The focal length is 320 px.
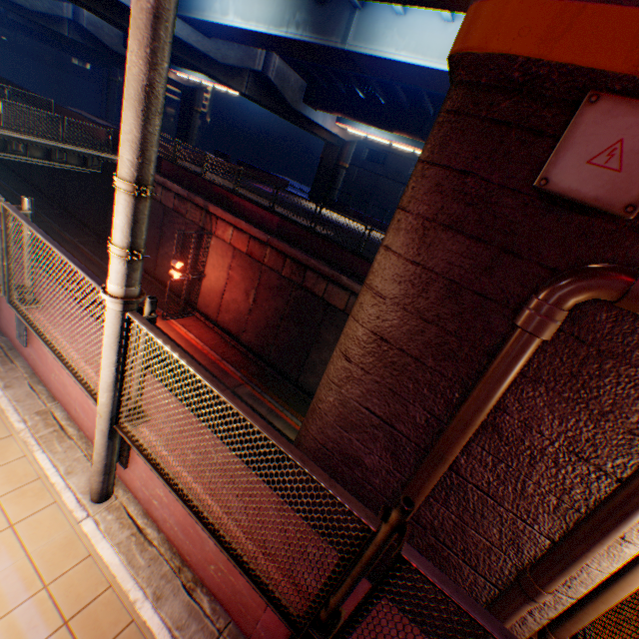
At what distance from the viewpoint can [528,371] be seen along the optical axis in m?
2.58

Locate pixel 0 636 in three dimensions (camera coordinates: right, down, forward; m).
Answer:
(-2.30, 2.29, 2.30)

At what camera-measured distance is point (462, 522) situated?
311cm

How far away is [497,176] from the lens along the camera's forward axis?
8.04ft

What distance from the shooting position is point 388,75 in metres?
12.9

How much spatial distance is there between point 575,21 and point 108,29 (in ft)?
161

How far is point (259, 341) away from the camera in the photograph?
1669 cm

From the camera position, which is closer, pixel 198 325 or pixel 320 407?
pixel 320 407

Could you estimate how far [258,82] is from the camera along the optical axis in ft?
76.1

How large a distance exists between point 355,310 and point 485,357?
1.30 m

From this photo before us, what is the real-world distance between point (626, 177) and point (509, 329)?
120cm

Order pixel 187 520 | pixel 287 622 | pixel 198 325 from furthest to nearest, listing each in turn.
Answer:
pixel 198 325
pixel 187 520
pixel 287 622

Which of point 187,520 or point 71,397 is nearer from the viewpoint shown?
point 187,520

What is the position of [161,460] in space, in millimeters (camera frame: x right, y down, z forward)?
(-1274, 1137, 2572)

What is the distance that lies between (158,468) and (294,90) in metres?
28.6

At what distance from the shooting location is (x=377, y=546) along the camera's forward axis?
5.86ft

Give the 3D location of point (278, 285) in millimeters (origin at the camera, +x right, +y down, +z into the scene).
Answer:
(-1990, -1654, 15344)

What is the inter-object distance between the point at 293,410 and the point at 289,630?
40.1 ft

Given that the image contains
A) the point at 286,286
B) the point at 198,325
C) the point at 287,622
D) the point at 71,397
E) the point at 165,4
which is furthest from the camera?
the point at 198,325

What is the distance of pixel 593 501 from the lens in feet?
8.23

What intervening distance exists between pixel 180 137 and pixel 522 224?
56457 mm

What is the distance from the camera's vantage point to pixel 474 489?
2984 millimetres

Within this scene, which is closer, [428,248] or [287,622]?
[287,622]
